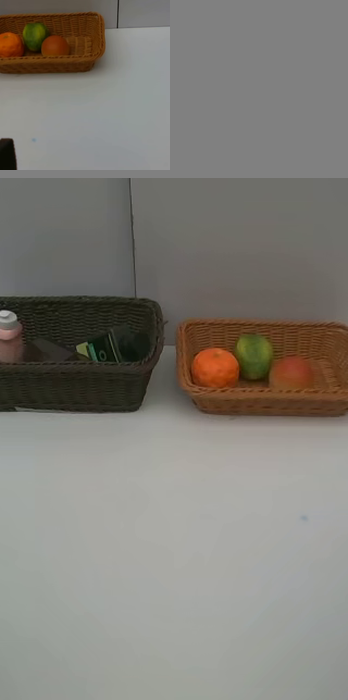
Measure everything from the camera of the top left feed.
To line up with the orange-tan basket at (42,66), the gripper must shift left.
